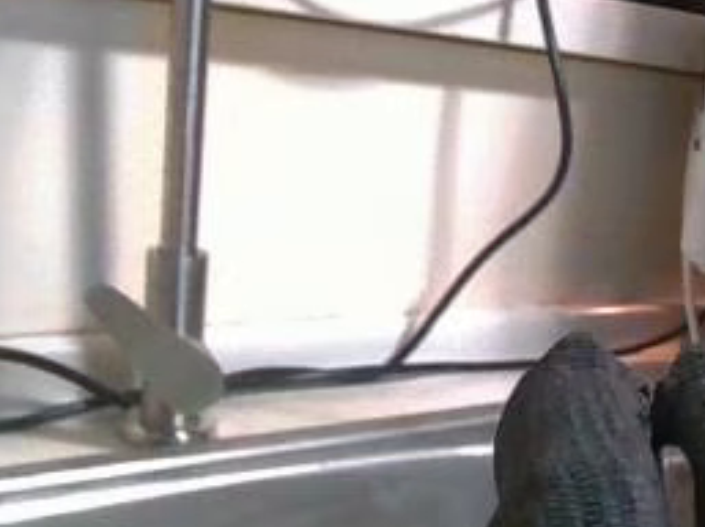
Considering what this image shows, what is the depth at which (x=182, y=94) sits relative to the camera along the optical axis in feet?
1.63

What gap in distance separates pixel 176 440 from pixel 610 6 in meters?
0.35

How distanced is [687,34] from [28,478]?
46.7 centimetres

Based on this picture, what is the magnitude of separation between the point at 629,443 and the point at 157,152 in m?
0.50

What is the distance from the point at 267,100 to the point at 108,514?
0.729ft

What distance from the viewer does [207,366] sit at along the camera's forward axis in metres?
0.49

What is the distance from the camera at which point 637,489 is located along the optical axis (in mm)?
69

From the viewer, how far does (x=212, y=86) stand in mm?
563

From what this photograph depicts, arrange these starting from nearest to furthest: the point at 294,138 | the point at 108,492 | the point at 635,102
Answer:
the point at 108,492
the point at 294,138
the point at 635,102

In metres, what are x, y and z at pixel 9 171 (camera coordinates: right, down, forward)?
(-0.150, -0.039, 0.530)

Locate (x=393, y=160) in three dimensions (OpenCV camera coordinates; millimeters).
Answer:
(24, -56, 633)

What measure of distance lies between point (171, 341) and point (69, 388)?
0.265 feet

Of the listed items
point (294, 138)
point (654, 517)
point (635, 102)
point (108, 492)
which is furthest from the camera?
point (635, 102)

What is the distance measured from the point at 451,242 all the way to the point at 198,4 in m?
0.24

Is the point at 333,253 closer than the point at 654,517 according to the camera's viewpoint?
No

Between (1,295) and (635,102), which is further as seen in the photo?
(635,102)

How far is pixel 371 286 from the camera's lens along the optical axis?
647mm

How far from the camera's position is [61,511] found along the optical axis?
462mm

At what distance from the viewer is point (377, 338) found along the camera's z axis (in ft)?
2.11

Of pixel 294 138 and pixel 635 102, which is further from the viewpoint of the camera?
pixel 635 102

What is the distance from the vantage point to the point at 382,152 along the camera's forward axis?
628 mm

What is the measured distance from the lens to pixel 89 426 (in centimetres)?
53.0

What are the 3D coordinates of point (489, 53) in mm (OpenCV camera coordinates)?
(79, -119, 641)
